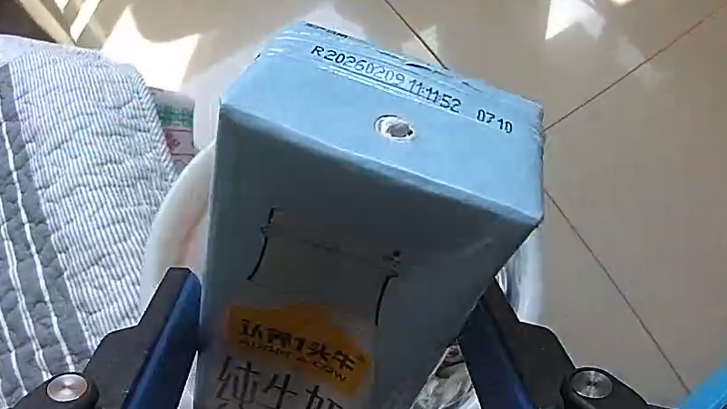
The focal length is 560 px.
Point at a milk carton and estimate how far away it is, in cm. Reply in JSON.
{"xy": [378, 184], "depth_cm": 7.6}
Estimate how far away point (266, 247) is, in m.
0.087
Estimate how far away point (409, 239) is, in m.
0.078
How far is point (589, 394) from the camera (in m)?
0.069
